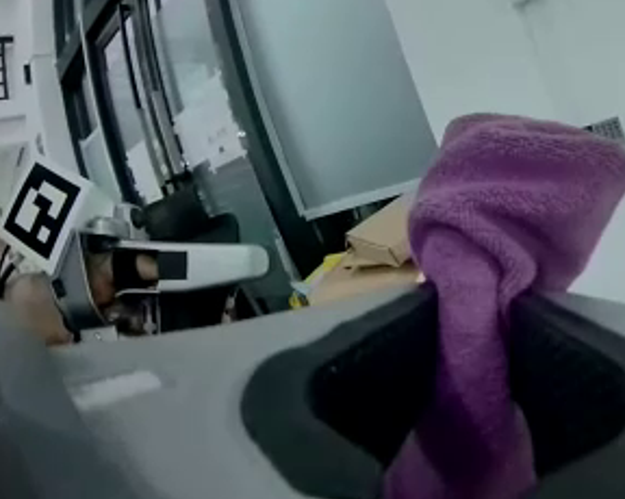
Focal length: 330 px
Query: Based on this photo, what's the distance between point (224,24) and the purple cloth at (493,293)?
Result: about 1.80 m
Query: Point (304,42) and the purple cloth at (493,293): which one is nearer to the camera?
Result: the purple cloth at (493,293)
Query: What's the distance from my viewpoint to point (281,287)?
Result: about 2.05 m
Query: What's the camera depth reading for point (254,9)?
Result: about 1.45 m
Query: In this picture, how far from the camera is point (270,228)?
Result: about 1.84 m
